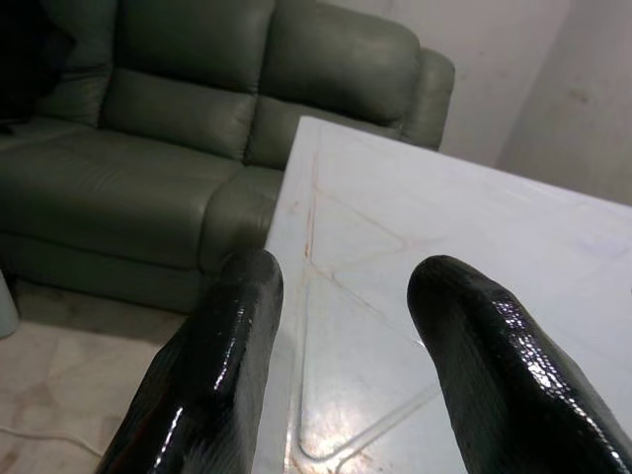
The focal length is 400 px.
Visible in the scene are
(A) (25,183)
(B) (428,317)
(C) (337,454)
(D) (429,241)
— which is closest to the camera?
(B) (428,317)

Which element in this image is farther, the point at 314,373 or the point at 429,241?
the point at 429,241

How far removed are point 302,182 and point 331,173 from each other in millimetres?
68

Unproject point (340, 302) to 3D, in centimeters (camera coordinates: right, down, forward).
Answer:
(1.3, 4.4, 26.3)

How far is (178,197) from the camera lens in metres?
0.909

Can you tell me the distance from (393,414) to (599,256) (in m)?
0.440

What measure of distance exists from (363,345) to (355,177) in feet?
1.005

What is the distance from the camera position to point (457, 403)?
77 mm

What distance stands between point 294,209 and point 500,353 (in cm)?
31.4

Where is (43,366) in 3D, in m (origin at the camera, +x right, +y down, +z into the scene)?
(-0.632, 0.302, 0.907)

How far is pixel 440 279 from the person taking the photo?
0.093m

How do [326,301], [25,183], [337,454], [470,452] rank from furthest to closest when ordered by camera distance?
[25,183] → [326,301] → [337,454] → [470,452]

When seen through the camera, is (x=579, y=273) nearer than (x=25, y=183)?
Yes

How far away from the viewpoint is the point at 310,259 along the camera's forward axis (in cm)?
30.1

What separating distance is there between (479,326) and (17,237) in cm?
112.7

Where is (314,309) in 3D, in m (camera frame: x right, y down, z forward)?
(-0.003, 0.047, 0.250)

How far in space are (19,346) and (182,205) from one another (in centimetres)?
51.7

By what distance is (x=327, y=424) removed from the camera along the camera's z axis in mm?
179

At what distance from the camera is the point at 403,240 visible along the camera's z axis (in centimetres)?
37.6

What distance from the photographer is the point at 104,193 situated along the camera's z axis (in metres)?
0.875

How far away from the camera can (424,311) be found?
99 millimetres

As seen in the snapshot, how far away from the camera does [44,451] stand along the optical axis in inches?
31.18

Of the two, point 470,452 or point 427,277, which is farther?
point 427,277
